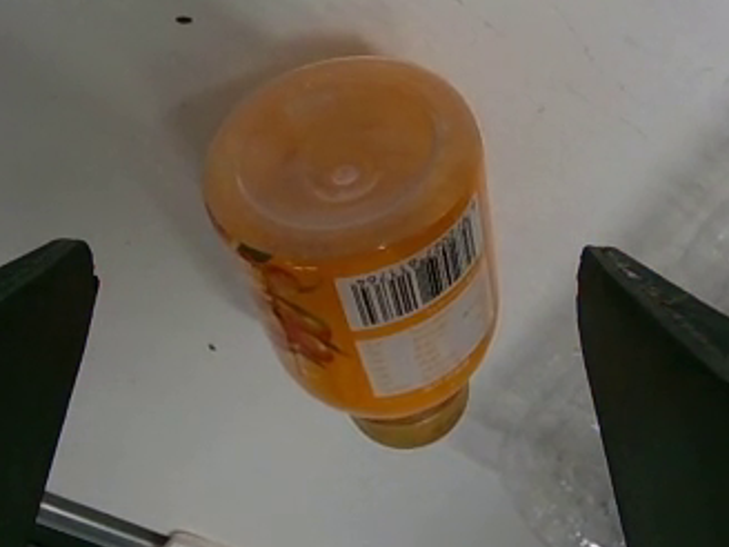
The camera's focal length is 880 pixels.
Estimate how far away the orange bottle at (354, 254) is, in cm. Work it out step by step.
True size ≈ 5.5 cm
Opposite edges: (248, 265), (489, 241)
Apparent size = sqrt((489 - 248)^2 + (265 - 241)^2) = 242 px
Depth = focal length * true size / apparent size = 880 * 5.5 / 242 = 20.0 cm
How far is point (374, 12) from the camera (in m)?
0.228
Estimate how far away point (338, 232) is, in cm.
17.9
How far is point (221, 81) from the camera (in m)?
0.232
